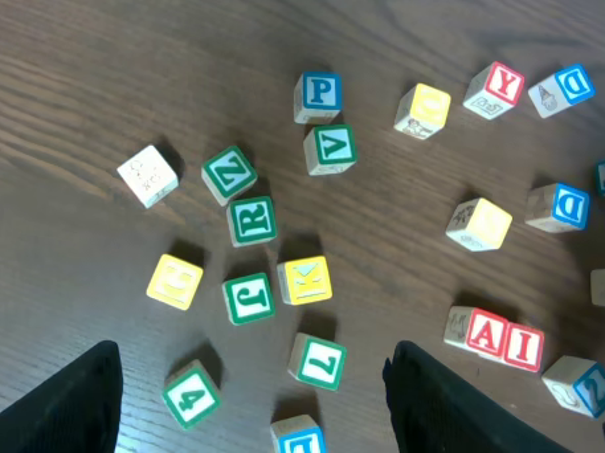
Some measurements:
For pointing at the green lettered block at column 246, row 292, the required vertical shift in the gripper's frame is down.
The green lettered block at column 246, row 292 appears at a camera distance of 294 millimetres.
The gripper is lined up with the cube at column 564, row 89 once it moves 261 millimetres right and 10 millimetres up.
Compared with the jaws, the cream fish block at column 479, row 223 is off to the right.
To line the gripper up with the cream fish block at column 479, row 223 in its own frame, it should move 173 millimetres right and 76 millimetres down.
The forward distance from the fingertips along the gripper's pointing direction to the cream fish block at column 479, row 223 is 218 millimetres.
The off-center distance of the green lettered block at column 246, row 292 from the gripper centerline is 3 millimetres left.
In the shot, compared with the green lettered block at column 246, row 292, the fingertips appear lower.
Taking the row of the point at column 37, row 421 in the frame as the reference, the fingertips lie above it.
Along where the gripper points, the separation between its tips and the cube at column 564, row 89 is 296 millimetres.
